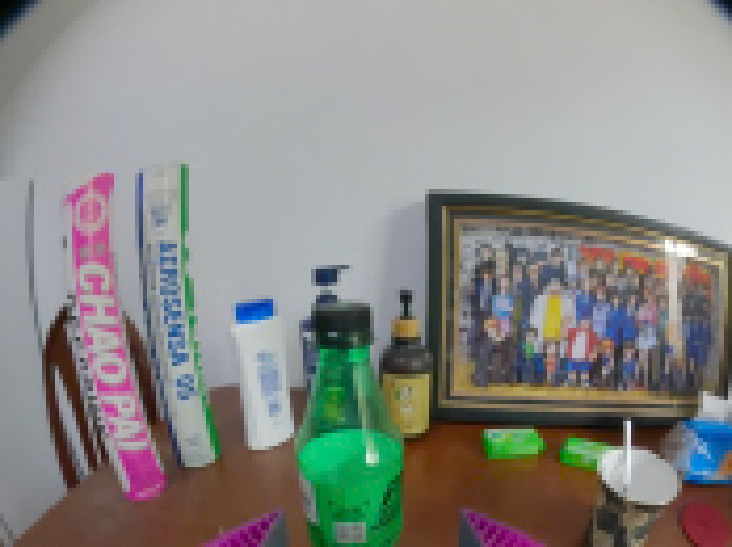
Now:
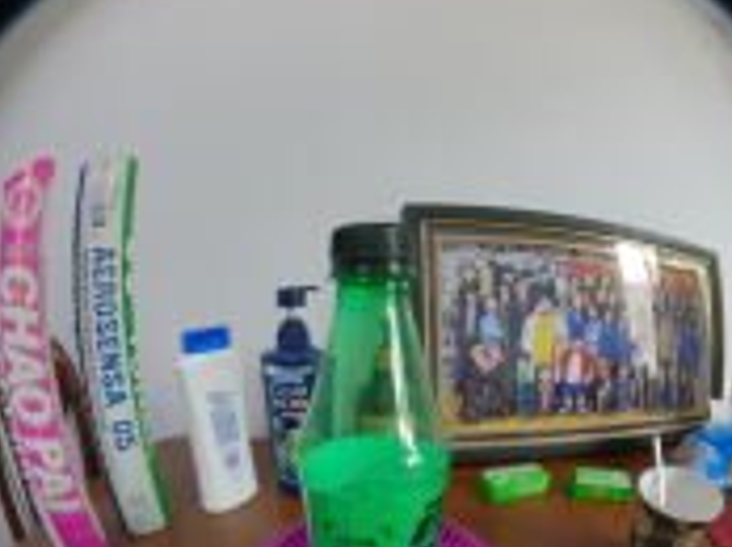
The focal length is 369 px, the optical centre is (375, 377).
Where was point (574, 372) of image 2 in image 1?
[578, 349]
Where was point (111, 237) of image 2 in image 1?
[171, 233]
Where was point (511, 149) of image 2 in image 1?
[533, 136]
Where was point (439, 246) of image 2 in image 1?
[459, 228]
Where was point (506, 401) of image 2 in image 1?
[514, 370]
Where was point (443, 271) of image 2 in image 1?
[463, 250]
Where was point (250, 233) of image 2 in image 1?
[293, 211]
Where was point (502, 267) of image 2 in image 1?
[517, 249]
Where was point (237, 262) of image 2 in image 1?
[283, 237]
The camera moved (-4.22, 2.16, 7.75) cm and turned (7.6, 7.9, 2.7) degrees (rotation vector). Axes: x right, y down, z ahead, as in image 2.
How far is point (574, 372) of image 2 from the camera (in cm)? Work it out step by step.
Same point in image 1: (578, 349)
Lens distortion: too large to triangulate
Depth by eye ≈ 47.4 cm
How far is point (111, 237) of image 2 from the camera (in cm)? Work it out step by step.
Same point in image 1: (171, 233)
Lens distortion: too large to triangulate
Depth by eye ≈ 25.4 cm
